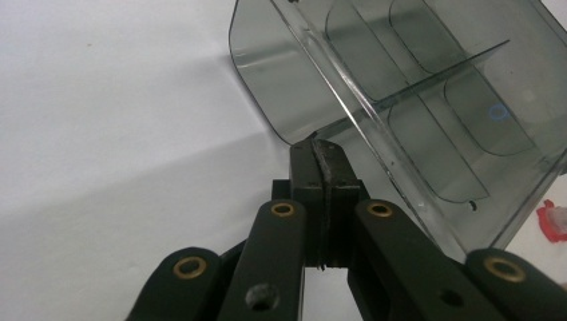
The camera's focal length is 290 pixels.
> How far apart, point to point, are the surface at (245, 54) and the surface at (87, 119), in meters? Round it. Use a full sentence.
Between the surface at (245, 54) and the surface at (87, 119), the distance is 0.07 m.
> Estimate the camera's range to the surface at (306, 296). (Unit: meters) Round it. Use a full sentence.
The distance between the lens and the surface at (306, 296) is 0.11 m.
> How far from the surface at (96, 133) is the surface at (95, 34), in meters? Round it. Use a full sentence.
The estimated distance from the surface at (96, 133) to the surface at (95, 34) is 0.05 m.
> closest to cam between the surface at (343, 302) and the surface at (245, 54)? Use a full sentence.
Out of the surface at (343, 302) and the surface at (245, 54), closest to the camera is the surface at (343, 302).
> Estimate the true distance between the surface at (343, 302) and the surface at (72, 31). (Unit: meters) Round it. Use a full sentence.
The surface at (72, 31) lies at a distance from the surface at (343, 302) of about 0.15 m.
